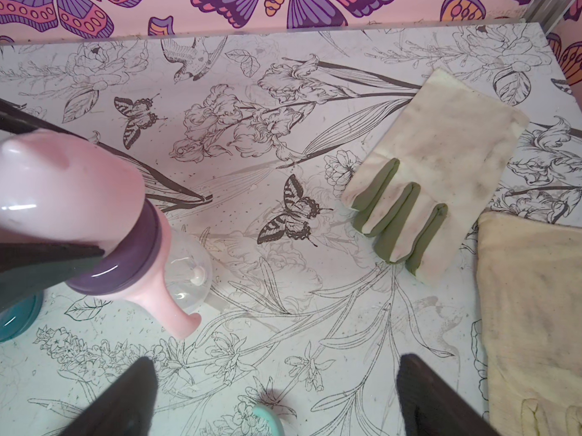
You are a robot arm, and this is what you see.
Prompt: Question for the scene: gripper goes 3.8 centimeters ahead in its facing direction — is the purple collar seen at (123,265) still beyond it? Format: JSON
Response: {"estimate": true}

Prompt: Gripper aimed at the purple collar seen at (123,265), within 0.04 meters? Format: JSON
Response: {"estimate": false}

